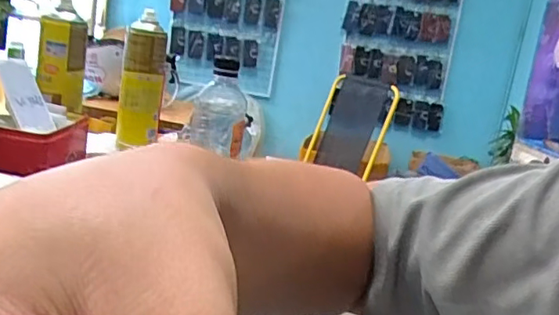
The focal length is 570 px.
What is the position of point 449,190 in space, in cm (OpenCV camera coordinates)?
(9.7, 1.9, 32.4)

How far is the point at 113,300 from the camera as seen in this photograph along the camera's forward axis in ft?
0.374

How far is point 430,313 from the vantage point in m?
0.315

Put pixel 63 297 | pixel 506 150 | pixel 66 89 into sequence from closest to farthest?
1. pixel 63 297
2. pixel 66 89
3. pixel 506 150

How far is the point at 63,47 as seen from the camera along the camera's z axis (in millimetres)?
828

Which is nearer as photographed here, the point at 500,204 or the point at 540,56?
the point at 500,204

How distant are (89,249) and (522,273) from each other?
0.228 meters

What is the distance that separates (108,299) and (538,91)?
1.747 m

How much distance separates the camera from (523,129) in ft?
5.749

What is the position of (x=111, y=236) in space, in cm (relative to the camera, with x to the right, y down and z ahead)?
(-3.6, 1.7, 12.3)

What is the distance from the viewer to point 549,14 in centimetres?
162.1

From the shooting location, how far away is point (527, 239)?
28.0 centimetres

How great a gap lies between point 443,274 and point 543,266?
1.92 inches

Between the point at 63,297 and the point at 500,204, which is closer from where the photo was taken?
the point at 63,297

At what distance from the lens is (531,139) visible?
1.745 meters

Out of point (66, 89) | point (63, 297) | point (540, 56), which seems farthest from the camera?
point (540, 56)

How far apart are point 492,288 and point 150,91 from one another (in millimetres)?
761

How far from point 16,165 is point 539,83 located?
4.817 feet

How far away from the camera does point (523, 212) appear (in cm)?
28.3

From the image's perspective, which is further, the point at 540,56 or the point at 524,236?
the point at 540,56

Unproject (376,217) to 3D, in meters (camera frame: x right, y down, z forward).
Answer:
(0.060, 0.037, 0.354)

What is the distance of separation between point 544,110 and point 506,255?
1.548m

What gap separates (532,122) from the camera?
1729 mm
